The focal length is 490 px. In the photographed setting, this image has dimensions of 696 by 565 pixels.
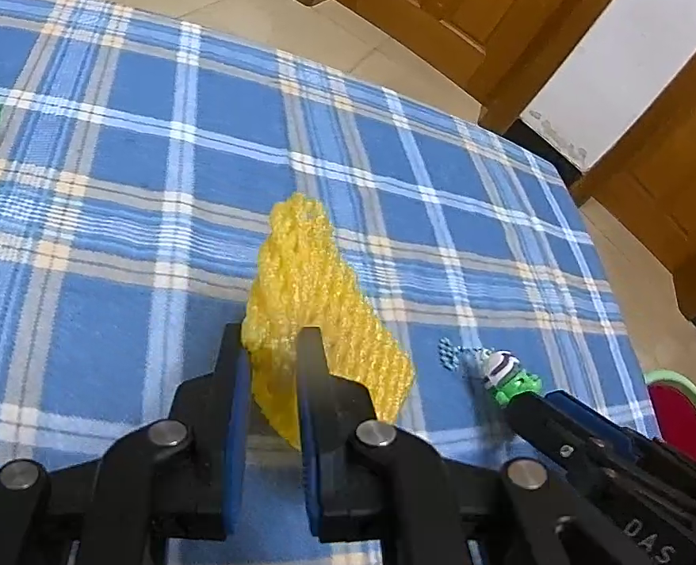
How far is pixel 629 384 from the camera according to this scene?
30.7 cm

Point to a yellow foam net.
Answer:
(323,293)

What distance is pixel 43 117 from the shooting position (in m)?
0.186

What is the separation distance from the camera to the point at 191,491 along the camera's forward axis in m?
0.069

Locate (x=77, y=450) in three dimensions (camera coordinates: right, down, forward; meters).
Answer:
(-0.084, 0.057, 0.133)

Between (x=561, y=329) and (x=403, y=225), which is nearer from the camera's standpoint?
(x=403, y=225)

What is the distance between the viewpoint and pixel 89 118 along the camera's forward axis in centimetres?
20.0

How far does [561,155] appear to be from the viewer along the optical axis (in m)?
1.707

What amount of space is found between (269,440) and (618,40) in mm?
1743

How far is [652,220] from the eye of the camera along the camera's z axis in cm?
195.2

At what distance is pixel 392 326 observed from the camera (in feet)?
0.744

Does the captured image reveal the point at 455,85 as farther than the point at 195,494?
Yes

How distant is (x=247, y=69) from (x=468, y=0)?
172.4 centimetres

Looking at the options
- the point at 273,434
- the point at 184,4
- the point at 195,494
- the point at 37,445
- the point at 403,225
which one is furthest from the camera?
the point at 184,4

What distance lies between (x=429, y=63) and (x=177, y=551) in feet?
6.592

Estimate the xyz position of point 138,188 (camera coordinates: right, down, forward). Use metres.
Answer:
(-0.091, -0.040, 0.195)

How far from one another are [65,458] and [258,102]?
21.8 cm

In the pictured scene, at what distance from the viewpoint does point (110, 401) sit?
14.7 centimetres
